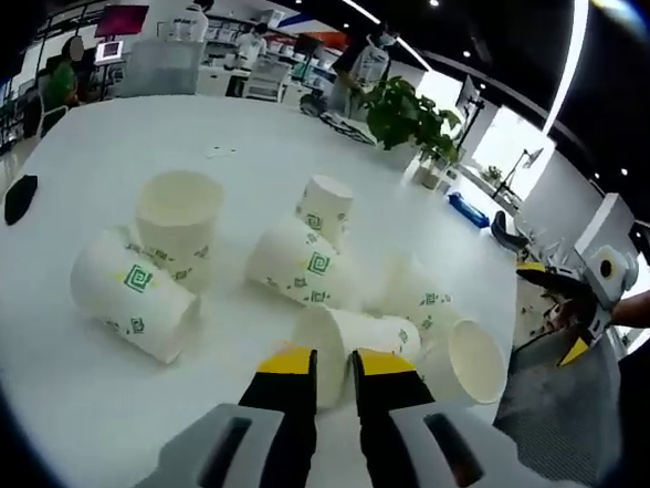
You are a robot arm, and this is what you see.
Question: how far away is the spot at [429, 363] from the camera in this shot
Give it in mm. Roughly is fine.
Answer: 131 millimetres

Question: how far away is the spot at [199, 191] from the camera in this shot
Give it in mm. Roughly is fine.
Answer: 154 millimetres

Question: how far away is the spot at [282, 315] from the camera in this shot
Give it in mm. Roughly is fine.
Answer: 201 millimetres

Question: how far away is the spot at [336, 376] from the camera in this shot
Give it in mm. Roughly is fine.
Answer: 111 millimetres

